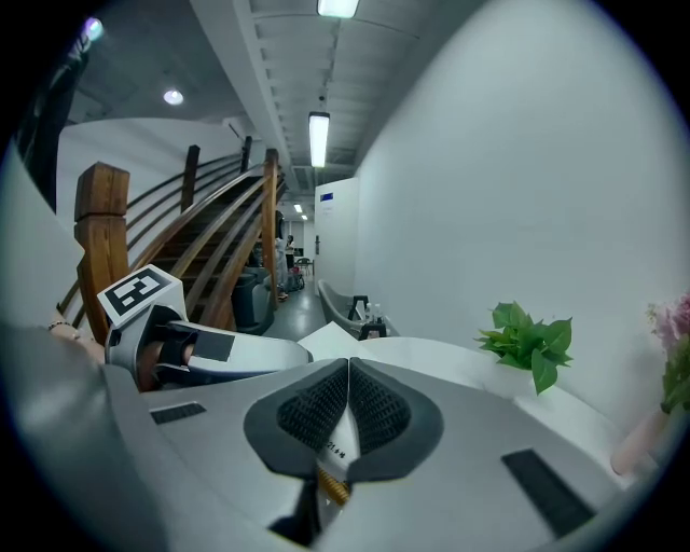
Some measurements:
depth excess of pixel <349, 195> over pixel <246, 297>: 0.84 m
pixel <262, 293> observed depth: 1.80 m
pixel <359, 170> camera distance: 2.29 m
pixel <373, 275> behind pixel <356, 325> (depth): 0.88 m
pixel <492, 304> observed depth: 0.44 m
